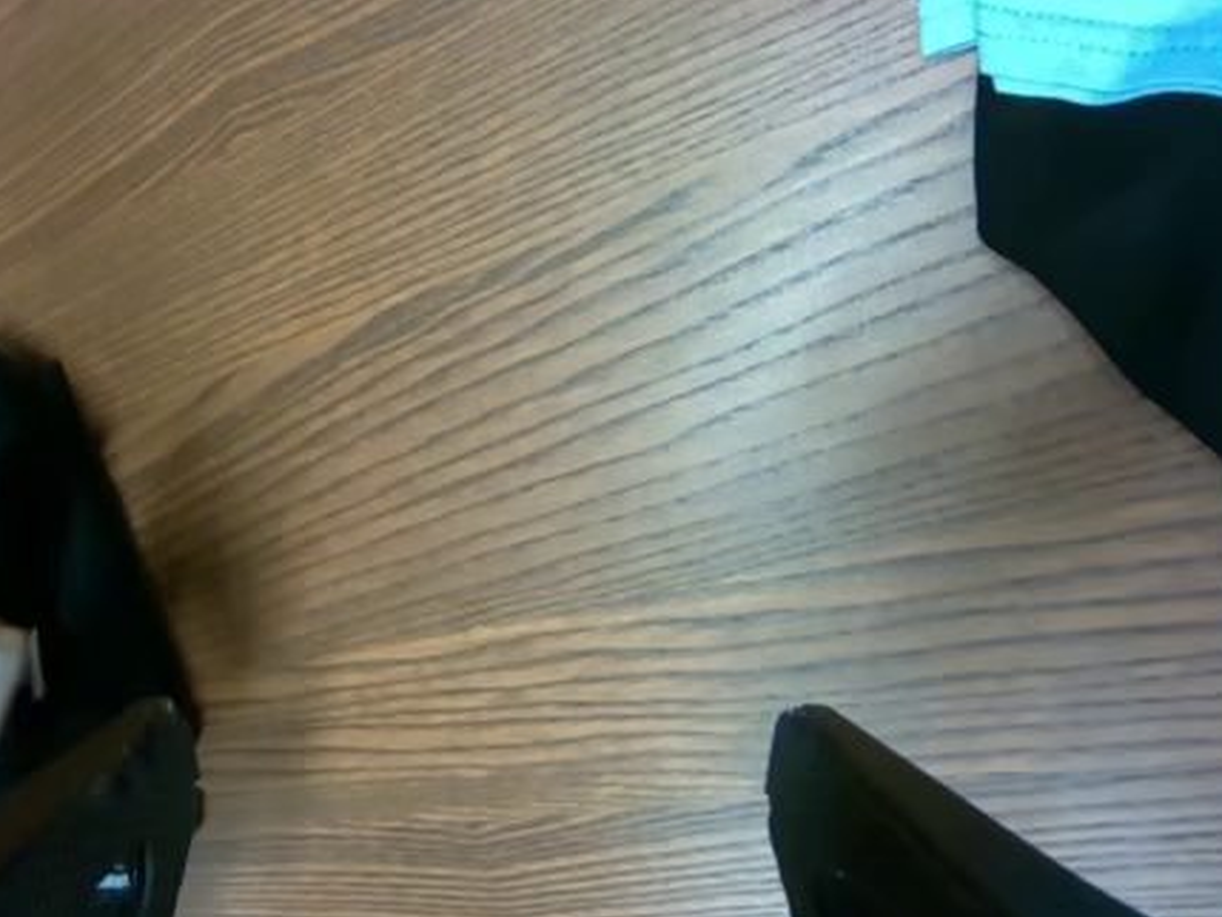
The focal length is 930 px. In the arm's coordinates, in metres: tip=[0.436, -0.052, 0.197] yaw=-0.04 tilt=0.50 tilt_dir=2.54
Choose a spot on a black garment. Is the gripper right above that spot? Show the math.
Black garment: at (1192, 209)
Where the gripper would land: (771, 427)
Offset right in the image ~ 0.092 m
Offset up in the image ~ 0.062 m
Image right, in the arm's axes = (cos(yaw), sin(yaw)) = (cos(-0.04), sin(-0.04)) = (0.999, -0.040)
Image up, in the arm's axes = (-sin(yaw), cos(yaw)) = (0.040, 0.999)
Move = offset right * image right + offset up * image up = 0.092 * (0.999, -0.040) + 0.062 * (0.040, 0.999) = (0.094, 0.058) m
Goal = tip + move = (0.436, -0.052) + (0.094, 0.058) = (0.530, 0.006) m
Distance to move = sqrt(0.094**2 + 0.058**2) = 0.110 m
Lined up (within 0.02 m)? 0.110 >= 0.02, so no
